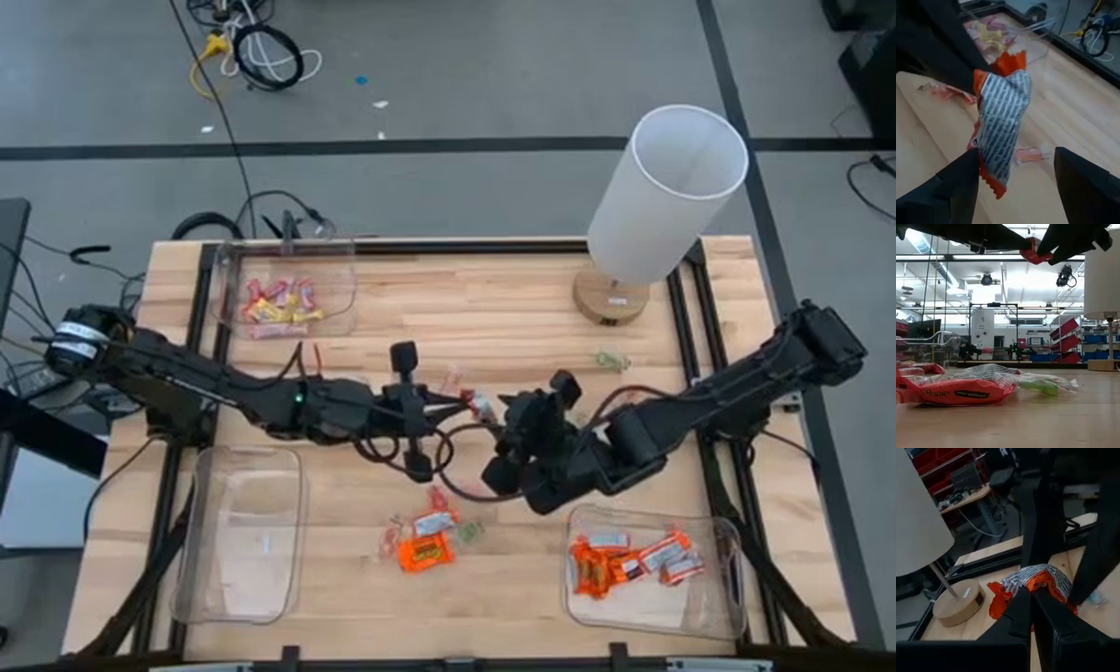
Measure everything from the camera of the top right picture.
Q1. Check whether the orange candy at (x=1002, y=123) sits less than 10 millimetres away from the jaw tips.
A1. no

